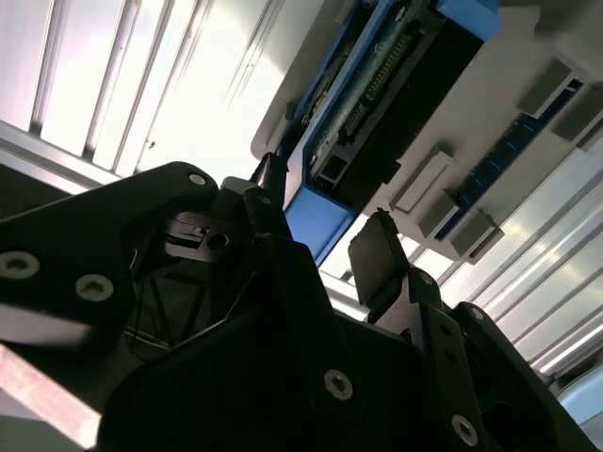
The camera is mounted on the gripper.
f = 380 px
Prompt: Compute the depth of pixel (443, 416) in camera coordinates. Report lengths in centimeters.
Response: 6.7cm

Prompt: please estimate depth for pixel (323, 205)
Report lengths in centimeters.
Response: 13.0cm

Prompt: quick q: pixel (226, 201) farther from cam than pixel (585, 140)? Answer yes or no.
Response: no

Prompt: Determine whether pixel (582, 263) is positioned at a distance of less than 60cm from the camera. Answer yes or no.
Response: yes

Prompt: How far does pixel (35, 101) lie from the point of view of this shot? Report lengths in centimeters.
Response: 26.9cm

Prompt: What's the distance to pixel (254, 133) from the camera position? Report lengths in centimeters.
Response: 27.9cm

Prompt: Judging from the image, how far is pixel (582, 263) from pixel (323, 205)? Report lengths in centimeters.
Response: 32.6cm

